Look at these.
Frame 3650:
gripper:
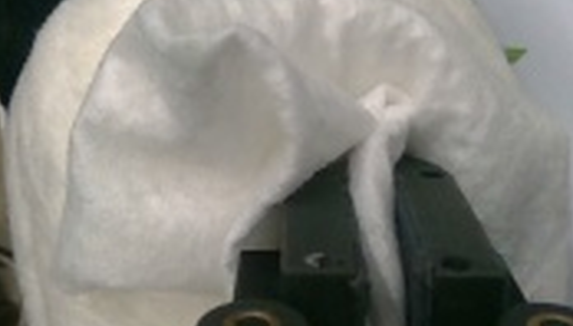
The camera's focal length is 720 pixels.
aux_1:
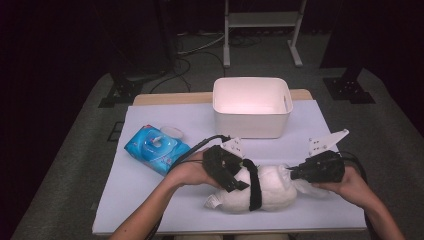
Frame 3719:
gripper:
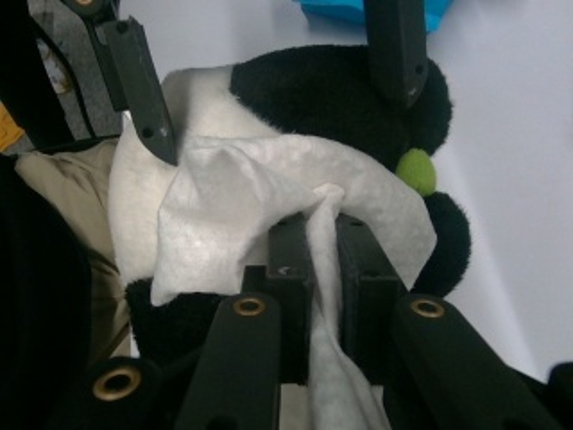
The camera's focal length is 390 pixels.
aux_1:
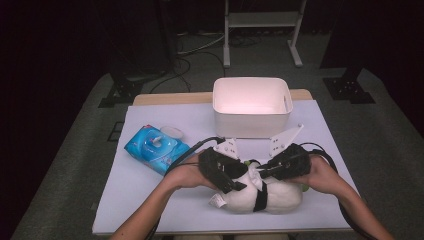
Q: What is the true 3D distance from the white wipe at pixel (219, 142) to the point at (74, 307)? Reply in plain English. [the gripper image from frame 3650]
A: 4.3 centimeters
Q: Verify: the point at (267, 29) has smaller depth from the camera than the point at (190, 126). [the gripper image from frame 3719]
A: No.
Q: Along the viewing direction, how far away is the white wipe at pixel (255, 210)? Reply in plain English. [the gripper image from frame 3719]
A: Around 9.4 centimeters.
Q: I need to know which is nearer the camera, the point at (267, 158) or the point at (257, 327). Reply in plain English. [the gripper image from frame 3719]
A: I'd say the point at (257, 327).
